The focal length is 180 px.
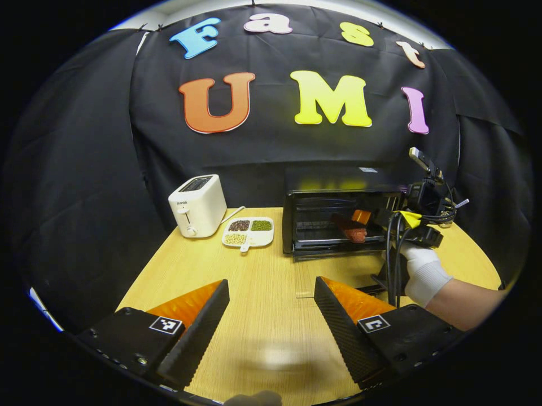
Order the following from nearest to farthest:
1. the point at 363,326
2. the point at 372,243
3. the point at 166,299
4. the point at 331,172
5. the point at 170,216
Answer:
the point at 363,326, the point at 166,299, the point at 372,243, the point at 331,172, the point at 170,216

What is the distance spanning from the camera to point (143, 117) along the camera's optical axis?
1.684 ft

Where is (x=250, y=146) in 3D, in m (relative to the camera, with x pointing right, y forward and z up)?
(-0.077, 0.661, 0.246)

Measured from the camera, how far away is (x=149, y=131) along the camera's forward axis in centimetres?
55.2

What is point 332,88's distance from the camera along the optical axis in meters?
0.57

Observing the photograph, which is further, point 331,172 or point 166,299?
point 331,172

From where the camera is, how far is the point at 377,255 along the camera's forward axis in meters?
0.41

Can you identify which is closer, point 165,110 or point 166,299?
point 166,299

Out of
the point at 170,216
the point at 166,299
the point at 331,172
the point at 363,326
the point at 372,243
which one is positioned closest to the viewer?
the point at 363,326

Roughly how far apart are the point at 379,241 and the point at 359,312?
0.40 m

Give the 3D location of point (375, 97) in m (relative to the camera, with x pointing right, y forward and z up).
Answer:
(0.459, 0.566, 0.535)

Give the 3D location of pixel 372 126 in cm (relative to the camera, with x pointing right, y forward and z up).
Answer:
(43.8, 62.4, 38.3)

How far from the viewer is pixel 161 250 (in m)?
0.45

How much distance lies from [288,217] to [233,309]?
0.823 feet

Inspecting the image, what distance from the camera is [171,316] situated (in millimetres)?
74

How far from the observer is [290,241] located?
41.7 centimetres

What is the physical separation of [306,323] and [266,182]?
580mm

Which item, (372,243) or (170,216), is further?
(170,216)

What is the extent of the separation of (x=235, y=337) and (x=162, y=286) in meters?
0.22

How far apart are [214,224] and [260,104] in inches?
20.71

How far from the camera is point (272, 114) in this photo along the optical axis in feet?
2.02

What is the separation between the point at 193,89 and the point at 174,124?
0.577ft

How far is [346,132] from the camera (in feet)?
2.12
